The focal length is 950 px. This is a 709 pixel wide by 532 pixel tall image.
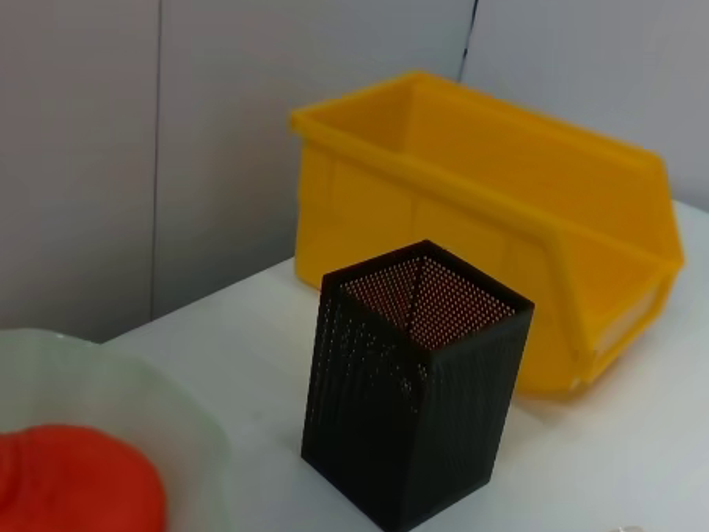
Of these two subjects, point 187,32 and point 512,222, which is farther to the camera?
point 187,32

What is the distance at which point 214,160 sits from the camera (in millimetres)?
656

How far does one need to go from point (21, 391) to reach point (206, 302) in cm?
17.1

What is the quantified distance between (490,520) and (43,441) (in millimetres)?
218

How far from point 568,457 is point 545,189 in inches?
7.56

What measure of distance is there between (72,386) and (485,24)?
60.0 cm

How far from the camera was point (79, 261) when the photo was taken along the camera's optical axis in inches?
22.98

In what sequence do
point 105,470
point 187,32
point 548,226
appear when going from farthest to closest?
point 187,32 > point 548,226 > point 105,470

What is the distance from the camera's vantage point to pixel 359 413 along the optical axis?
0.445 meters

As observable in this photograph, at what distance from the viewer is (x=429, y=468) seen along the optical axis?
1.453 ft

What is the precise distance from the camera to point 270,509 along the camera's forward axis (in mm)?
459

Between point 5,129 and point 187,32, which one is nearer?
point 5,129

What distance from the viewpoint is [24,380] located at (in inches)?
17.76

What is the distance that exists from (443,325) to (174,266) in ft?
0.800

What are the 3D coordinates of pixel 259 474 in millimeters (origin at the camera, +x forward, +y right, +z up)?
(478, -48, -105)

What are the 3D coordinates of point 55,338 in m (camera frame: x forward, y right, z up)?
(0.453, -0.142, -0.034)

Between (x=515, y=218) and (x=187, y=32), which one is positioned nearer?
(x=515, y=218)

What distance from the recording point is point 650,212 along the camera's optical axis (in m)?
0.597

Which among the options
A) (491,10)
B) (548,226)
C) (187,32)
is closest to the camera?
(548,226)

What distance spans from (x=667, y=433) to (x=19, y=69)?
40.7 centimetres

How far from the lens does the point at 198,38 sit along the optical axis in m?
0.599

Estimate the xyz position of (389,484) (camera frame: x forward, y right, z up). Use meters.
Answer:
(0.442, 0.016, -0.101)

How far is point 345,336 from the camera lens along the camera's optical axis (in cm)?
43.6
